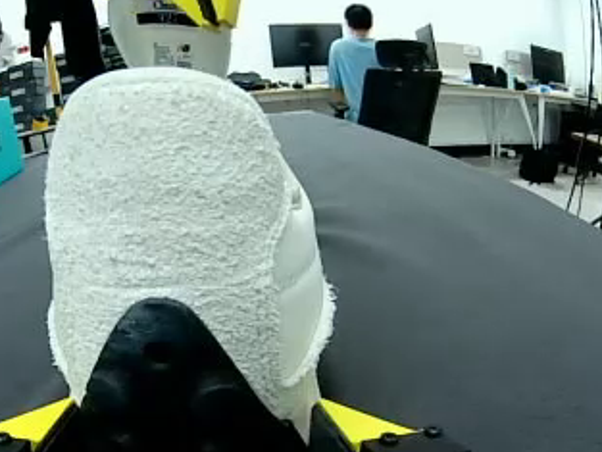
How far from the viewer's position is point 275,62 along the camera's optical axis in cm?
302.3

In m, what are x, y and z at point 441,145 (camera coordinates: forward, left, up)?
(3.759, -1.396, 0.779)

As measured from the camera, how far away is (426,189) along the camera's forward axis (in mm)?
390

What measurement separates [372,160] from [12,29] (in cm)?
344.5

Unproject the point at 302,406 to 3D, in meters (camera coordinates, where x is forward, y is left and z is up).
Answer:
(0.091, -0.002, -0.043)

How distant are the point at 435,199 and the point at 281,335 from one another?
0.31 meters

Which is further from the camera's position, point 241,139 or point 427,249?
point 427,249

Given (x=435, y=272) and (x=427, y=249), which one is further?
(x=427, y=249)

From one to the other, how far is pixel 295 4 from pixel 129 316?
3461 mm

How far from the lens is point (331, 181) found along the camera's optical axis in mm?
417

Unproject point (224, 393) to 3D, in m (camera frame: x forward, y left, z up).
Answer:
(0.074, 0.014, -0.033)

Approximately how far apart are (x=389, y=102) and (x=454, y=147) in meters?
2.05

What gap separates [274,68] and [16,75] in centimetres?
195.0

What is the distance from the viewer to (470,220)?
31.5 cm

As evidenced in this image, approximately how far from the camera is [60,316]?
75 millimetres

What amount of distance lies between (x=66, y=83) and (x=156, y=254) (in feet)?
9.74

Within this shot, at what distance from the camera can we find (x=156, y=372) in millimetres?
72

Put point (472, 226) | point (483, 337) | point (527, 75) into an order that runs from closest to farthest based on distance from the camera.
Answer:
1. point (483, 337)
2. point (472, 226)
3. point (527, 75)

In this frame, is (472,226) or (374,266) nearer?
(374,266)

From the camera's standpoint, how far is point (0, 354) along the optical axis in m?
0.16

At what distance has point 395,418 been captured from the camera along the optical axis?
13.6cm

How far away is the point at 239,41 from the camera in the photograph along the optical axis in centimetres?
300.4

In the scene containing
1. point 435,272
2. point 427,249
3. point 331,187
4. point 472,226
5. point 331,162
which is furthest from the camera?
point 331,162
